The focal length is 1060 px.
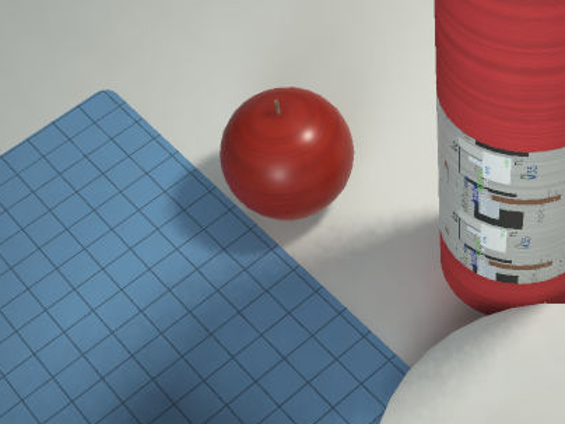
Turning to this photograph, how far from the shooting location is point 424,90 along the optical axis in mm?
728

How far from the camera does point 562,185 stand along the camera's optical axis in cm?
51.4

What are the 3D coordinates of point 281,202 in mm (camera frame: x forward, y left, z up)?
(633, 0, 6)

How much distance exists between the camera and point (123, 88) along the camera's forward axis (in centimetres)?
76.7

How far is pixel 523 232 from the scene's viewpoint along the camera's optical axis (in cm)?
54.3

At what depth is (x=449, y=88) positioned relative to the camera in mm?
491

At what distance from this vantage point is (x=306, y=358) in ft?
2.03

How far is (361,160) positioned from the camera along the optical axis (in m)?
0.70

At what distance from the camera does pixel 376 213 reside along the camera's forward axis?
672mm

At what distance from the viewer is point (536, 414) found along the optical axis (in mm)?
574
